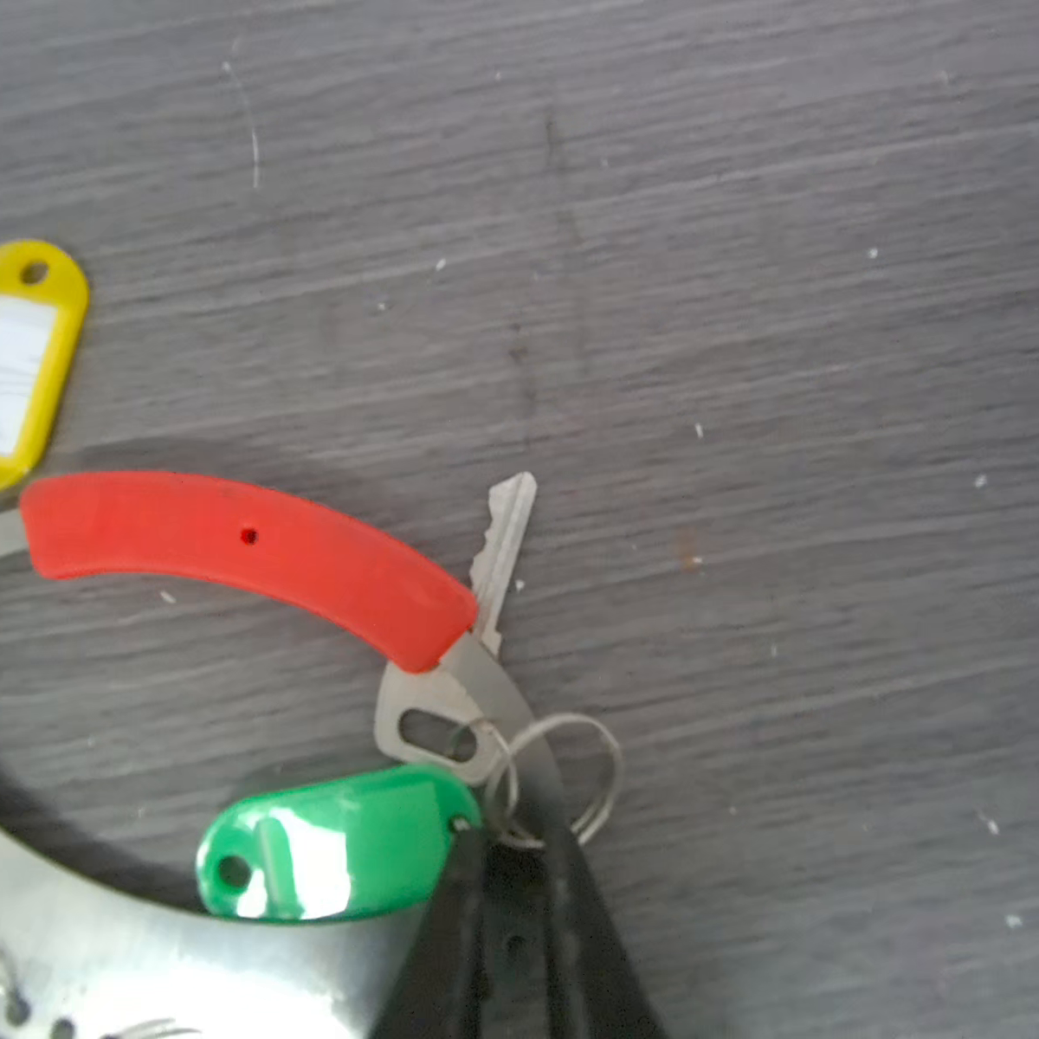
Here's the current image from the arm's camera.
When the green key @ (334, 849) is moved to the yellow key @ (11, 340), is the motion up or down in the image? Up.
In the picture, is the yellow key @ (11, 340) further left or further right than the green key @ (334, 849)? Left.
